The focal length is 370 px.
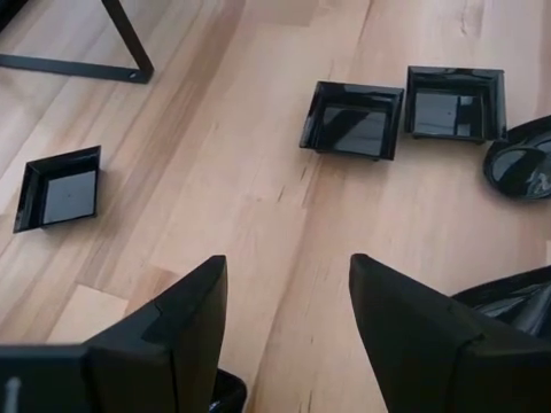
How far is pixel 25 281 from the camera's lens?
248 millimetres

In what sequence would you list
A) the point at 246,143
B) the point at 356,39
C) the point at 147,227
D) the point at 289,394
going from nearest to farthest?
the point at 289,394 < the point at 147,227 < the point at 246,143 < the point at 356,39

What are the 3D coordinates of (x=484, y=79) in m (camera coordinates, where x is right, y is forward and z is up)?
(0.145, 0.265, 0.088)

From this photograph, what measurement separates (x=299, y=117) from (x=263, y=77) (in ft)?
0.18

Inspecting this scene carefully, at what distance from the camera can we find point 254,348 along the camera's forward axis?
0.693ft

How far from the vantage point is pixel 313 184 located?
0.26 meters

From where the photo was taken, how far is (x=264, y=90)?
1.000 ft

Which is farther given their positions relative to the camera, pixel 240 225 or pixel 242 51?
pixel 242 51

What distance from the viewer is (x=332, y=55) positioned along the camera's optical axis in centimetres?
31.3

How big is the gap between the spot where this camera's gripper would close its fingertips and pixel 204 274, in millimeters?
30

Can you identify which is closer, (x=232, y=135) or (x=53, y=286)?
(x=53, y=286)

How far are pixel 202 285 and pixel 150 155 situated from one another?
0.23 metres

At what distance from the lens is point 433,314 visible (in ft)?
0.23

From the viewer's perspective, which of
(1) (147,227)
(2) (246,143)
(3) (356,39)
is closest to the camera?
(1) (147,227)

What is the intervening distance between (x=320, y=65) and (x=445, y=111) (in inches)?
4.16

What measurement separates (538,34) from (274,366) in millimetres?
314

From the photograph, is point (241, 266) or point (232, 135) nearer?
point (241, 266)

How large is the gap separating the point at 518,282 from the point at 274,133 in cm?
17.9

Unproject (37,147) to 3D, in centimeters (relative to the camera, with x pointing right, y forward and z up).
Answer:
(-20.4, 30.7, 5.1)

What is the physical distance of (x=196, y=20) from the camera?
0.36 m

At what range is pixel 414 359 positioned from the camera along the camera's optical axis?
0.237 ft

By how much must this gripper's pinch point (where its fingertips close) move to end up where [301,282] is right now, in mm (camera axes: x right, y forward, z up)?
(11, 116, -26)

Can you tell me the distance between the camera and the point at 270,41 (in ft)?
1.09

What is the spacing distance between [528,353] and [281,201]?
0.21m

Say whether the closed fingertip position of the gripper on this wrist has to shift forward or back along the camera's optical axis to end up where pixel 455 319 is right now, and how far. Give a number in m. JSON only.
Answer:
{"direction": "back", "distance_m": 0.042}

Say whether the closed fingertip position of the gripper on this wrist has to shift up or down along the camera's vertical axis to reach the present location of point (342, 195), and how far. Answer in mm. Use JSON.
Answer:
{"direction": "up", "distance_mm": 27}

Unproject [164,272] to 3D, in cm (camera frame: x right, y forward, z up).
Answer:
(-7.3, 24.0, -4.3)
